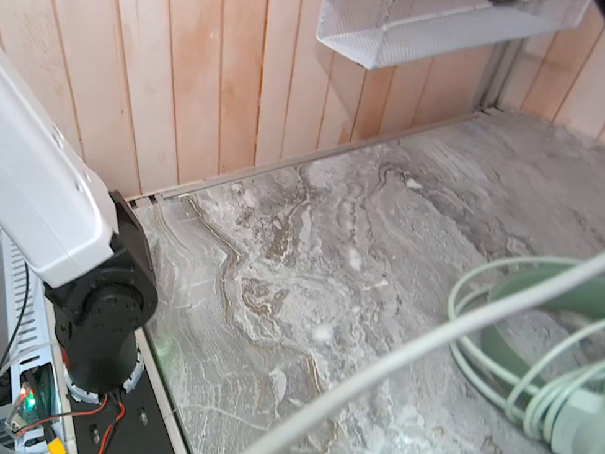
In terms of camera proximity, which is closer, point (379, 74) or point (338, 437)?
point (338, 437)

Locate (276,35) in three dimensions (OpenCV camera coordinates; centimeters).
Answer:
(-4.3, -25.4, 62.2)

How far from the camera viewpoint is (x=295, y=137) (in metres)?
0.741

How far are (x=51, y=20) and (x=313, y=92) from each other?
408mm

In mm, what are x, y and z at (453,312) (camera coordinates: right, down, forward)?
(127, 74, 443)

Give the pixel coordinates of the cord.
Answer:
(355,387)

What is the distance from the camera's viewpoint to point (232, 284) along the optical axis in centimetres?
44.6

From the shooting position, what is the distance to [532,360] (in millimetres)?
435

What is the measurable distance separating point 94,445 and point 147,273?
0.142 m

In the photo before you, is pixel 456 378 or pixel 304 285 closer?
pixel 456 378

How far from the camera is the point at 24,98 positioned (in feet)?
0.583

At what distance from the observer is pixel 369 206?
58.9 centimetres

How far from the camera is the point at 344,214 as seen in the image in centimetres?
56.9

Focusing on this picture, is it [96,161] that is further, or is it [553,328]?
[96,161]

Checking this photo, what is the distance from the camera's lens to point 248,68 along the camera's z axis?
0.623 m

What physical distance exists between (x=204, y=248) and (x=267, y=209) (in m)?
0.108

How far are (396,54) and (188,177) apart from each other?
1.046ft

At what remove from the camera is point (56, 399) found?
0.306 meters
